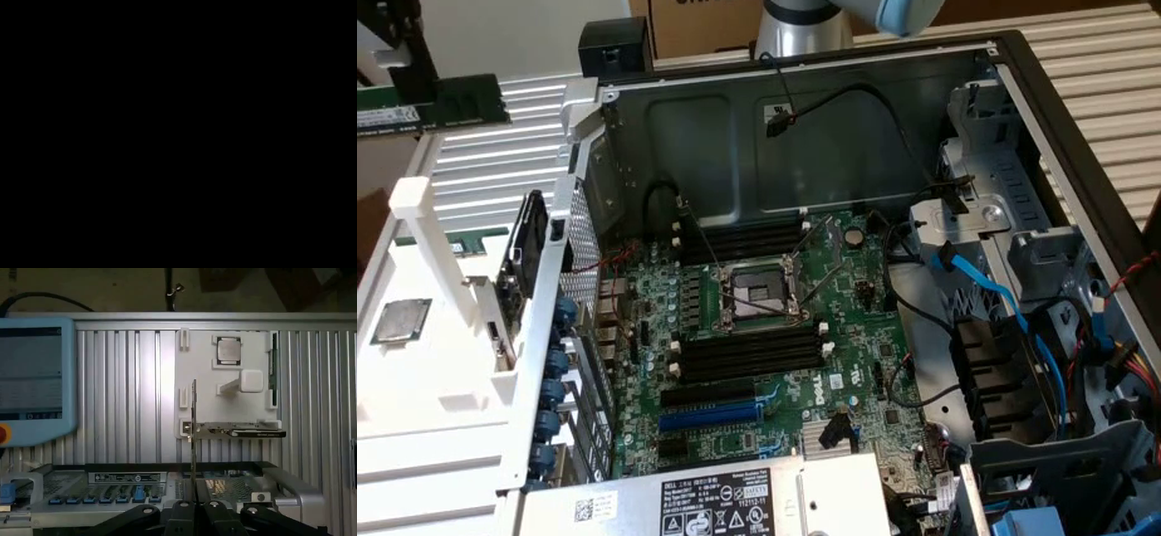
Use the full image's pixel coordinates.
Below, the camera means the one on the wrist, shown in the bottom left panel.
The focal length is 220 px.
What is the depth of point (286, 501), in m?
0.26
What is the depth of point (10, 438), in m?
0.37
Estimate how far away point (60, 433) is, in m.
0.38
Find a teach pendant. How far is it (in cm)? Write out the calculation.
Pixel: (33, 379)
Edges: (38, 317), (38, 443)
Span in the image = 443 − 317 = 126 px
Real span ≈ 22.3 cm
Depth = focal length × real span / span in the image = 220 × 22.3 / 126 = 38.9 cm
